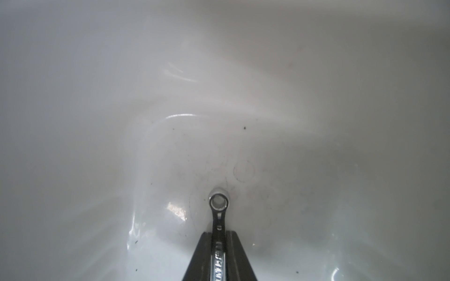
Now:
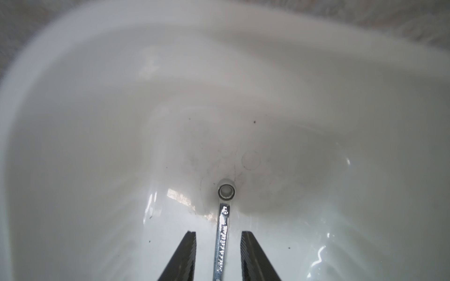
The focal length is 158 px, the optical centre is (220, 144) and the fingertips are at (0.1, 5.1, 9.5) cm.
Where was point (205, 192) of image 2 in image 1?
[195, 209]
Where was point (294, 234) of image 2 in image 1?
[300, 254]
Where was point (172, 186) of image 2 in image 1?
[160, 202]
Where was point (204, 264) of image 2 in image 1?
out of view
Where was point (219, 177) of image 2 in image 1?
[209, 190]
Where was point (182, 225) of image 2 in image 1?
[172, 249]
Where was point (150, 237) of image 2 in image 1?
[136, 265]
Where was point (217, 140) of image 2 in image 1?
[205, 150]
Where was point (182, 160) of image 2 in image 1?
[168, 173]
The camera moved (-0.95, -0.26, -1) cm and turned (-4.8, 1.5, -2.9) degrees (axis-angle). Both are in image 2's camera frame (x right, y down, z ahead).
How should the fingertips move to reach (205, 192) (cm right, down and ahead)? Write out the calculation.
Same point in image 1: (195, 209)
Lens distortion: small
Corrected for the turn = (195, 209) rotated by (4.8, -1.5, 2.9) degrees = (189, 193)
Parallax in x = 189 - 205 = -16 px
Pixels from centre = 189 - 220 = -31 px
Depth = (focal length * move right - pixels from centre * move ahead) / parallax = (158 * (-0.95) - (-31) * (-1)) / (-16) = (-150.1 - 31) / (-16) = -181.1 / (-16) = 11.3 cm
Right of the camera: about -1.0 cm
Down from the camera: about 3.2 cm
Offset = (right, down, depth) - fingertips = (-1.0, 3.2, 11.3) - (0.1, 5.1, 9.5) = (-1.1, -1.9, 1.8) cm
Between the fingers? no
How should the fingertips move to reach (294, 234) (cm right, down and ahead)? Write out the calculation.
Same point in image 1: (300, 254)
Lens distortion: small
Corrected for the turn = (300, 254) rotated by (4.8, -1.5, 2.9) degrees = (286, 238)
Parallax in x = 286 - 294 = -8 px, too small to triangulate
Estimated depth: about 11.8 cm
Right of the camera: about 5.6 cm
Down from the camera: about 6.2 cm
Offset = (right, down, depth) - fingertips = (5.6, 6.2, 11.8) - (0.1, 5.1, 9.5) = (5.5, 1.1, 2.3) cm
Between the fingers? no
